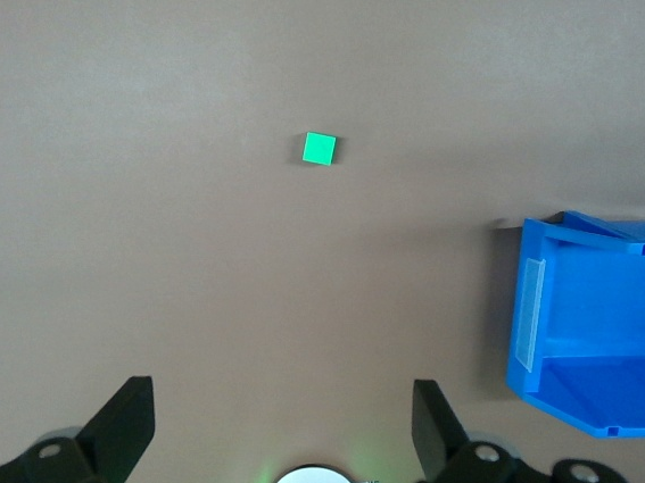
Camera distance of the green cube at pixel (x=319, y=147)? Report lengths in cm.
about 55.4cm
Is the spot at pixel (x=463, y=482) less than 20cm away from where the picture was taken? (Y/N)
Y
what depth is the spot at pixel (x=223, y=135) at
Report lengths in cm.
about 57.2cm
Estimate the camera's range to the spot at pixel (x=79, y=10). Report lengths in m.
about 0.534m
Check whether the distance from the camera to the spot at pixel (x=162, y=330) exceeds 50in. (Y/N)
N
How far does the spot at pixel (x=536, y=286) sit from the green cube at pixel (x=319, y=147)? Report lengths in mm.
about 328mm
